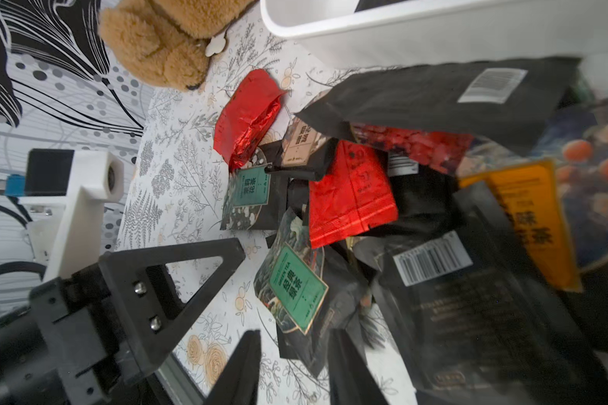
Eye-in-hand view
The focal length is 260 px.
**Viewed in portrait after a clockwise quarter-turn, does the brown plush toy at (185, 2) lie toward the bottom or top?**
top

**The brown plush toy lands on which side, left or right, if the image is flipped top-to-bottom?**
left

